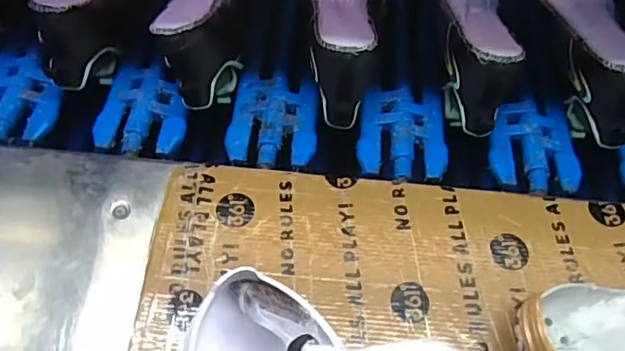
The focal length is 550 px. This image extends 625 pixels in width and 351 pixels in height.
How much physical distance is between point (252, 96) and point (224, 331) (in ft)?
1.151

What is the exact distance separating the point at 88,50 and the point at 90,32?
0.019m

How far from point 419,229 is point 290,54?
26.9cm

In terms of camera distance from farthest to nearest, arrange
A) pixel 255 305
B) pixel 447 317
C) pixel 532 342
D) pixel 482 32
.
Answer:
1. pixel 482 32
2. pixel 447 317
3. pixel 532 342
4. pixel 255 305

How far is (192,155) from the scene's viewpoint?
0.776 meters

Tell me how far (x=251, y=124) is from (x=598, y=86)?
352mm

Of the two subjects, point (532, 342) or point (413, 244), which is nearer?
point (532, 342)

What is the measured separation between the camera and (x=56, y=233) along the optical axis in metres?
0.474

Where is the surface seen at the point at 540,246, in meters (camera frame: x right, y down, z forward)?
(0.201, 0.062, 0.483)

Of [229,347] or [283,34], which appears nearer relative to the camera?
[229,347]

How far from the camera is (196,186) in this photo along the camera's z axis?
1.639ft

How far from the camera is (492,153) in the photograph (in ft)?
1.884

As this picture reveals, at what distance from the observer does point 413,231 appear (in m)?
0.486

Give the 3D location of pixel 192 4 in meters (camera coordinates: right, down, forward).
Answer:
(-0.121, -0.173, 0.551)

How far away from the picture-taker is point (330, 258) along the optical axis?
0.471 m

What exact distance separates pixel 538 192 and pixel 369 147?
176 mm

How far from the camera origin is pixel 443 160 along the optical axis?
0.571 metres

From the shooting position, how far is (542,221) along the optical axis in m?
0.495

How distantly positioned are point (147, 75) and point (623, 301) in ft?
1.667

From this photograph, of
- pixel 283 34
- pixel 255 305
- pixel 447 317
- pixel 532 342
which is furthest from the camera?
pixel 283 34

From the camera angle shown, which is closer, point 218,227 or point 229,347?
point 229,347

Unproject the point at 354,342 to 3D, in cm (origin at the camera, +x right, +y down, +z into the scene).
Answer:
(3.3, 13.2, 43.6)

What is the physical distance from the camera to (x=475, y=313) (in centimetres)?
45.1
